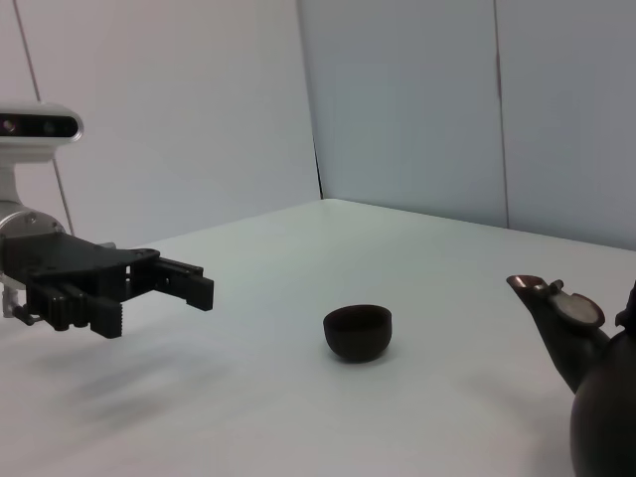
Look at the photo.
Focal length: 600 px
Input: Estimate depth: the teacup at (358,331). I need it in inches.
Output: 18.3 inches
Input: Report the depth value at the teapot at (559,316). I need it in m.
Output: 0.281 metres
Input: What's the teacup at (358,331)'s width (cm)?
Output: 4.9 centimetres
